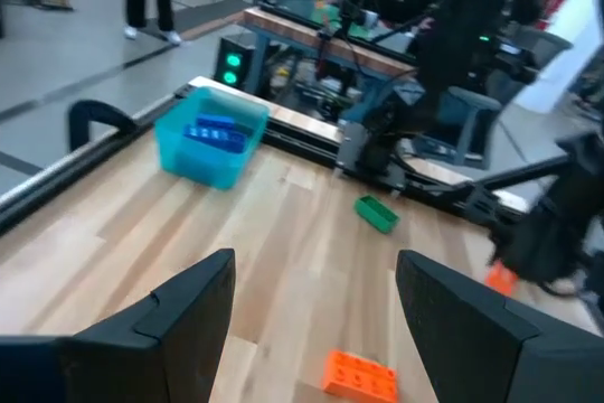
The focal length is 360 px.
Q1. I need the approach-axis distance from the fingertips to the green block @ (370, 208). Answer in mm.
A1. 415

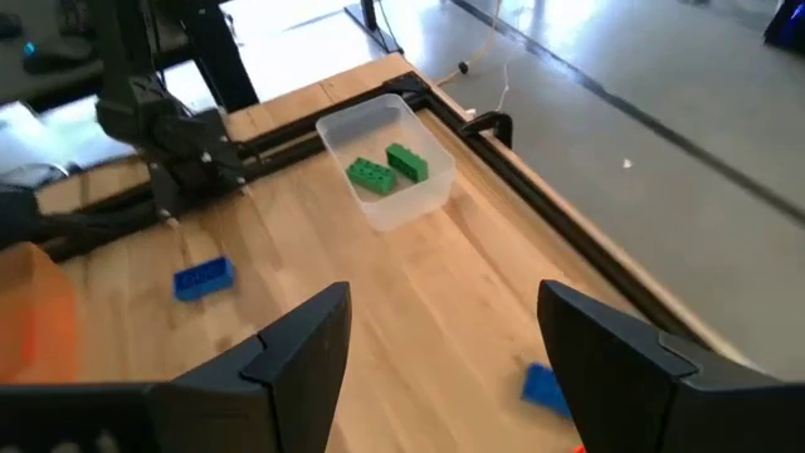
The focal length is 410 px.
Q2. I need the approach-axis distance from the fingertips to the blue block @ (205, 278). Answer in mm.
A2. 330

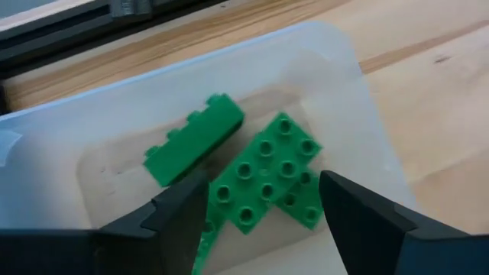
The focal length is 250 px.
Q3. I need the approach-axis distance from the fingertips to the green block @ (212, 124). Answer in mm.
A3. 45

